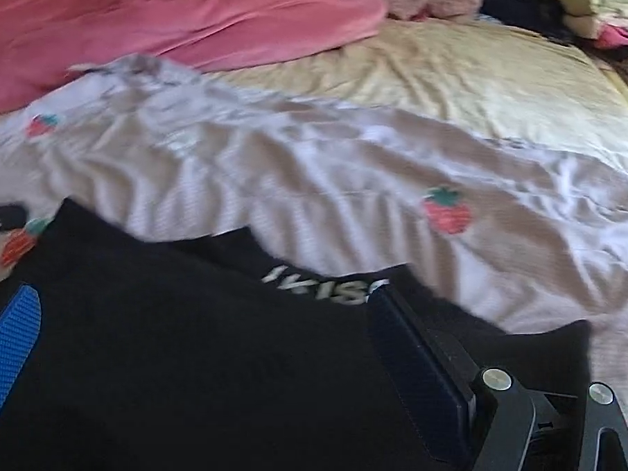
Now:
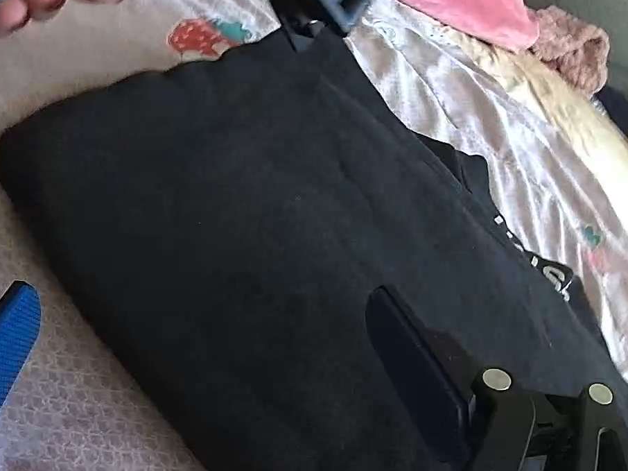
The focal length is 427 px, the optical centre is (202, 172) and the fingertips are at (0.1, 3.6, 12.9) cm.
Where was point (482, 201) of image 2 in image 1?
[253, 265]
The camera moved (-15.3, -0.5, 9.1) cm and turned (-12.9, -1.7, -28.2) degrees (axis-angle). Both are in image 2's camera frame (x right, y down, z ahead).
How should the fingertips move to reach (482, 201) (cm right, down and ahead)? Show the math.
Match in image 1: (253, 265)
Lens distortion: too large to triangulate
Depth by eye ≈ 23.3 cm
Right of the camera ≈ 18.2 cm
Down from the camera ≈ 1.9 cm
Offset = (right, down, depth) − fingertips = (18.2, 1.9, 23.3) − (0.1, 3.6, 12.9) = (18.1, -1.7, 10.4) cm
If I closed now, would that point be between the fingertips? no
